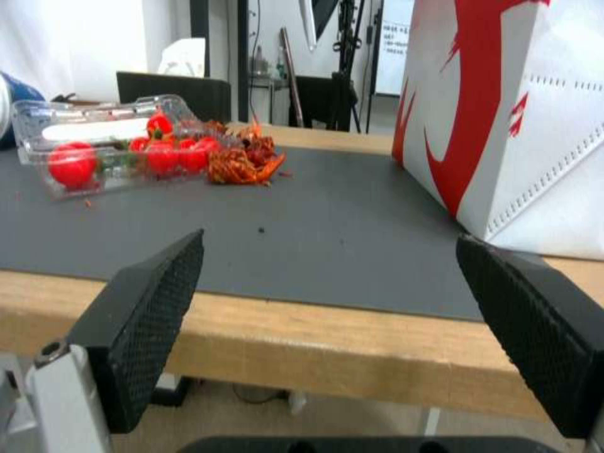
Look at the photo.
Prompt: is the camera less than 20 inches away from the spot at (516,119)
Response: Yes

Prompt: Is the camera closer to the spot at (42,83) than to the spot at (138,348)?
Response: No

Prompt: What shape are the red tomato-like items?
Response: Round

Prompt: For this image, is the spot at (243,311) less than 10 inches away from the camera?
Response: Yes

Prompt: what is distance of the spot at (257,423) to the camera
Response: 43.9 inches

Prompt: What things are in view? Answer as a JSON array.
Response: ["clear plastic container", "red tomato-like items", "reddish-orange crayfish-like pile", "white box or bag with red markings", "table with dark grey mat", "black gripper fingers"]

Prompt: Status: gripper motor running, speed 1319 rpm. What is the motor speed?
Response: The gripper motor speed is 1319 rpm.

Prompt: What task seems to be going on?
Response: A gripper seems to be getting ready to handle or clear items on a table.

